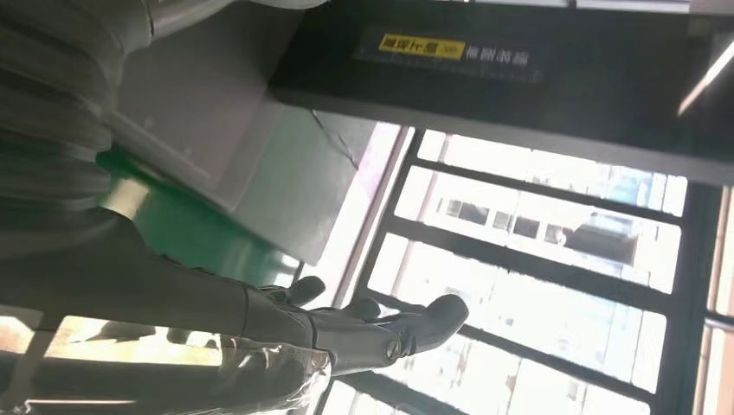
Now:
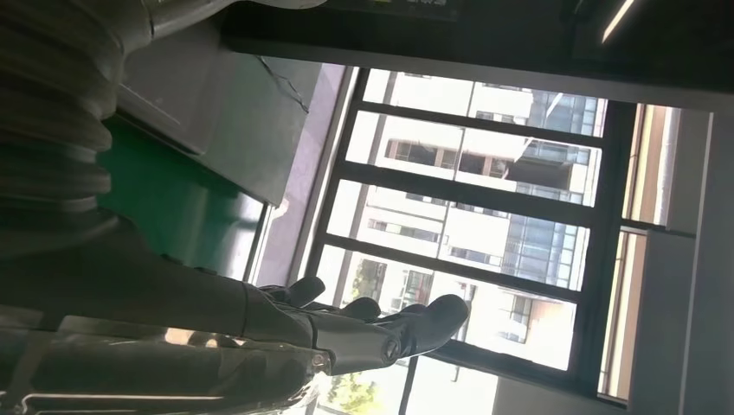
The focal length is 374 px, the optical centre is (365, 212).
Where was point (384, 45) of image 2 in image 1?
[448, 106]
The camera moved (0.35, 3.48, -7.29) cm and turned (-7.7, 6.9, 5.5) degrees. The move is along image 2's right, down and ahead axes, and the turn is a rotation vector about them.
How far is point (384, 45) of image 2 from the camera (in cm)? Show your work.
Same point in image 1: (448, 106)
Lens distortion: small
Without the rotation = (448, 106) rotated by (7.7, -6.9, -5.5) degrees = (391, 46)
Parallax in x = 391 - 384 = 7 px, too small to triangulate
Depth ~ 42.6 cm
